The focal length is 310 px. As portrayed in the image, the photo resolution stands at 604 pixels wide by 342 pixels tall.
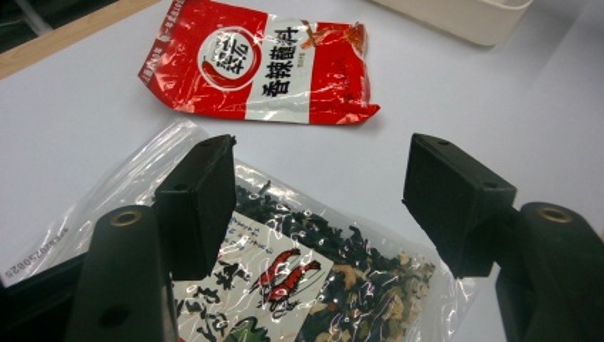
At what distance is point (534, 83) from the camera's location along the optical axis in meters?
0.321

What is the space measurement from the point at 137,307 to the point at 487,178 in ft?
0.272

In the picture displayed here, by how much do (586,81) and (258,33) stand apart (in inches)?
13.87

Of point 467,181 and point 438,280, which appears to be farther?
point 438,280

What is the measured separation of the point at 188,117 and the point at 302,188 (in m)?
0.129

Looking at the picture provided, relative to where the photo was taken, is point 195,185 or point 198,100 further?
point 198,100

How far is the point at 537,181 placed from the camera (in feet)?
0.852

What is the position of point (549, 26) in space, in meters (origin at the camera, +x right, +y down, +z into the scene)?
(0.301, -0.177, 0.374)

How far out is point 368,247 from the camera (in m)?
0.211

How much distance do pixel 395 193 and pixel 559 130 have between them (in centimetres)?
18.1

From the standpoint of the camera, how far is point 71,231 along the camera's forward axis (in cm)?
21.9

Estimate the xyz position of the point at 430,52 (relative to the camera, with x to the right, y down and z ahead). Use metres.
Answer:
(0.144, -0.133, 0.344)

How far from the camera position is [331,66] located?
0.981 ft

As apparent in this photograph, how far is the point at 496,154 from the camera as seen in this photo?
27.3 centimetres

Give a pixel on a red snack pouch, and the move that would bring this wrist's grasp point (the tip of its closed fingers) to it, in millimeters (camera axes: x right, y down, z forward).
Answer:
(262, 67), offset (-44, -100, 205)

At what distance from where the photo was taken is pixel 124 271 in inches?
2.28

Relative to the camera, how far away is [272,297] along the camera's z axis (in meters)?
0.181

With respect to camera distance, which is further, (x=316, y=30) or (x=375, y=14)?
(x=375, y=14)
